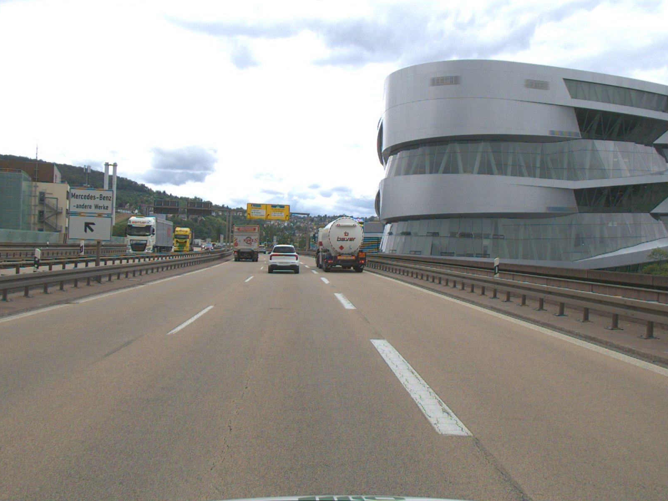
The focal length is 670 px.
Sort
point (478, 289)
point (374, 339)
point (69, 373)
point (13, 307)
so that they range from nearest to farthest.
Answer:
point (69, 373), point (374, 339), point (13, 307), point (478, 289)

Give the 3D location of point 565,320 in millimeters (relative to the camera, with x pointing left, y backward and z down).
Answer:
(-4881, -14333, 1413)

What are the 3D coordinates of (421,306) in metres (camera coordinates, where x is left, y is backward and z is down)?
(-2.36, -18.31, 1.44)

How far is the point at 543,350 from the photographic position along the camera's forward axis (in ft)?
35.0

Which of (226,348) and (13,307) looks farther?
(13,307)

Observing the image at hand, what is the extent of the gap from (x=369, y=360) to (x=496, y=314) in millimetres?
7689

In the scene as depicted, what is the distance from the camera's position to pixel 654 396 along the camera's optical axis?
24.1 ft

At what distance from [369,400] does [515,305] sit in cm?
1209

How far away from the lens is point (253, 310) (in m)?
16.3

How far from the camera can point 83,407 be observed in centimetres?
629

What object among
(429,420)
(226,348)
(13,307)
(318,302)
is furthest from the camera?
(318,302)

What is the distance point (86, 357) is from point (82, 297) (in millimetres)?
10532

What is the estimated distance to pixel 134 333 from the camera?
1180cm

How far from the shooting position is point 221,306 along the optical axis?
17419 millimetres

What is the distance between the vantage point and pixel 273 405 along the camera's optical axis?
6601mm

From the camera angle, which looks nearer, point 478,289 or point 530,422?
point 530,422

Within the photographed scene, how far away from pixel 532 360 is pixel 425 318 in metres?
5.61

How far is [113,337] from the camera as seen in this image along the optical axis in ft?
37.2

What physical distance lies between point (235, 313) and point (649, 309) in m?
8.63

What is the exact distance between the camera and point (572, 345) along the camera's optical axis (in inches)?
438

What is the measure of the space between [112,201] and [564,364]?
1943cm

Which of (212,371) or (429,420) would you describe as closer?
(429,420)

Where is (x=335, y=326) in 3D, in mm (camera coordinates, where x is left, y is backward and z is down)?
(-38, -13466, 1442)
